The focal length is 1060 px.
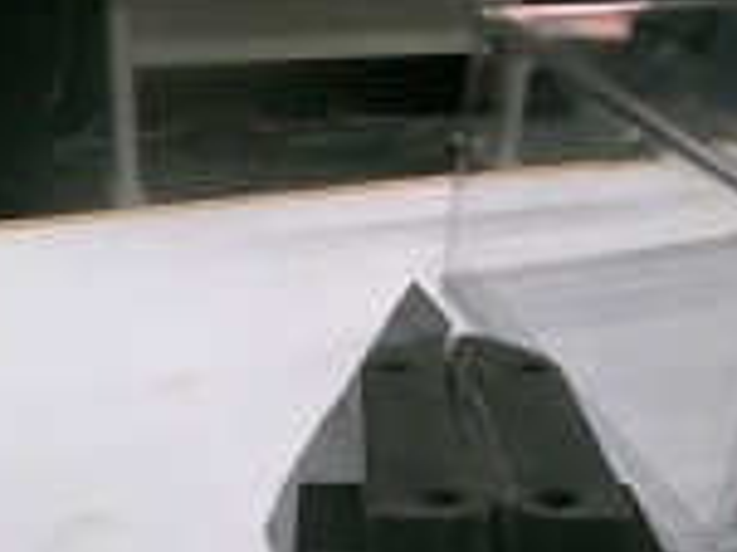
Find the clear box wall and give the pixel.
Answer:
(680, 271)

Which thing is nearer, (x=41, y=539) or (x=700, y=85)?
(x=41, y=539)

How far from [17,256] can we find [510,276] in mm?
192

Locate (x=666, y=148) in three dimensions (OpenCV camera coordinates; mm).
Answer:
(77, -32, 279)

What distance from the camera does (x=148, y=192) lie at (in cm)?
197.1

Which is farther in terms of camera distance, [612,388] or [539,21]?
[539,21]

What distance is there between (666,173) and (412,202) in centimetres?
21.5

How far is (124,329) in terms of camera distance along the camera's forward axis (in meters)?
0.38

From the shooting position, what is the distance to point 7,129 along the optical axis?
5.281ft

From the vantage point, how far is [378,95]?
2.31 meters

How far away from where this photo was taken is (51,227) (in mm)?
437

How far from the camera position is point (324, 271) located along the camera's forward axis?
1.386ft

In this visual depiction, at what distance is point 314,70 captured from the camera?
226.4 centimetres

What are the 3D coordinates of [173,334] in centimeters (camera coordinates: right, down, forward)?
(-6.9, 2.1, 37.5)

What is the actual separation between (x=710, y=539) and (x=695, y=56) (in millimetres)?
195

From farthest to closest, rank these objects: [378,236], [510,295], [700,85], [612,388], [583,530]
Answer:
[378,236], [700,85], [510,295], [612,388], [583,530]

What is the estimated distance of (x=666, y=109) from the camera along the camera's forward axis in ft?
1.35

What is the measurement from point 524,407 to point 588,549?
0.076ft
